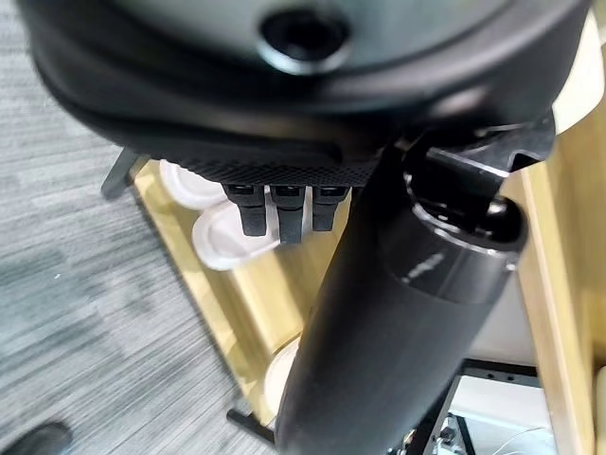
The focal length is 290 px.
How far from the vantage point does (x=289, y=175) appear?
8.1cm

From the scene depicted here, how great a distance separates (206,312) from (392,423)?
1.986 feet

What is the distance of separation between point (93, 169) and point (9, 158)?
116 mm

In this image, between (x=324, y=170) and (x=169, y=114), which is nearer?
(x=169, y=114)

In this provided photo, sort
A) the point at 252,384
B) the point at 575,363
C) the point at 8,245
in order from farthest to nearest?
the point at 252,384 → the point at 8,245 → the point at 575,363

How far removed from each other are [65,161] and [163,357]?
42.3 cm

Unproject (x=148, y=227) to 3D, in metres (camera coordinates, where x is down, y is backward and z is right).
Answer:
(-0.025, -0.607, -0.357)

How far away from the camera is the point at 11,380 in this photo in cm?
45.4

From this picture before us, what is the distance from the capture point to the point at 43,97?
0.507 m

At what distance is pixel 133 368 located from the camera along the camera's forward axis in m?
0.571

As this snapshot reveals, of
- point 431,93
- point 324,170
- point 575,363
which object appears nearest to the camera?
point 431,93

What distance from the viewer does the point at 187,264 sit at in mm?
596

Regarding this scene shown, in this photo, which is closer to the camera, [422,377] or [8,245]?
[422,377]

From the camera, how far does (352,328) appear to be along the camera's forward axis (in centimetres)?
6.2

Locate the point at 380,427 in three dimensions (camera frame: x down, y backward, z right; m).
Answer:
(0.045, -0.070, 0.015)

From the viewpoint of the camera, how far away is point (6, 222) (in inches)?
18.43

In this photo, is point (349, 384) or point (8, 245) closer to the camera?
point (349, 384)

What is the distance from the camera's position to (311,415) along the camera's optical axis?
0.244ft

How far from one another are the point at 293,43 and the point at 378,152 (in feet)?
0.089

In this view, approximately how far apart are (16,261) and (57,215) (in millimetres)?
95

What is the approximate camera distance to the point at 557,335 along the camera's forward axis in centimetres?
18.3

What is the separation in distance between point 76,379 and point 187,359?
0.192m

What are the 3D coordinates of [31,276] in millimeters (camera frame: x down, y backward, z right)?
(63, -485, -485)
